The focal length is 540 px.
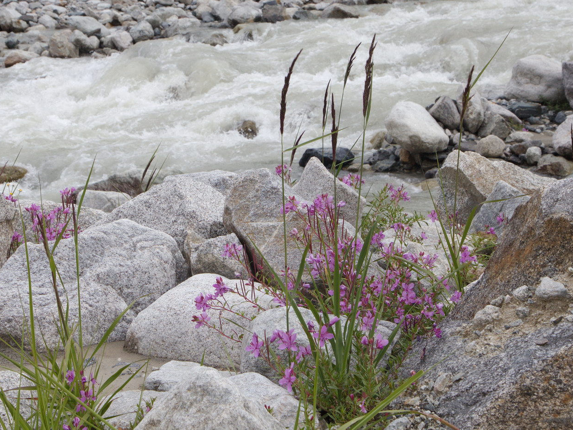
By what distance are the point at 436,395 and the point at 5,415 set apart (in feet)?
5.92

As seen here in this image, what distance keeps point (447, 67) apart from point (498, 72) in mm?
1325

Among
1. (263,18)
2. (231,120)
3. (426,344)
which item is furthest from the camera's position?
(263,18)

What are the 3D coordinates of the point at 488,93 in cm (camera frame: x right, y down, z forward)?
(470, -283, 1264)

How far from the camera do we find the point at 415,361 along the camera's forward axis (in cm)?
237

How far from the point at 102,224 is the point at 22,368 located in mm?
2879

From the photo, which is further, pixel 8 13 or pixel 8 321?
pixel 8 13

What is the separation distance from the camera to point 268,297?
3.28 meters

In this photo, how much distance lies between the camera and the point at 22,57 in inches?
710

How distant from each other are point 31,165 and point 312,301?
905 centimetres

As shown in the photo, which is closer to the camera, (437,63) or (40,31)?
(437,63)

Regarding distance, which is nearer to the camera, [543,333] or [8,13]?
[543,333]

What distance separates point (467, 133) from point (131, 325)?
8857 mm

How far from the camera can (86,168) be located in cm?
1056

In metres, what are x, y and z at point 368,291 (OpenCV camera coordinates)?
(0.39, 0.37, 2.60)

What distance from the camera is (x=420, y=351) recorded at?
2378 millimetres

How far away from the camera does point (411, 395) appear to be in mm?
2127

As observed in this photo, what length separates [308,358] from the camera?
231 cm

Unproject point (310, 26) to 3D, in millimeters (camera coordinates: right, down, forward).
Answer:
(895, -6984, 20150)

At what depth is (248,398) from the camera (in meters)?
1.97

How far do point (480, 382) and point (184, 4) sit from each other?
1027 inches

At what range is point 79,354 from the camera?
2.13 meters

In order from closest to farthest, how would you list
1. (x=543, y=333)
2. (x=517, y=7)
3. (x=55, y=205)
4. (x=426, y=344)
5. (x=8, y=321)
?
(x=543, y=333)
(x=426, y=344)
(x=8, y=321)
(x=55, y=205)
(x=517, y=7)
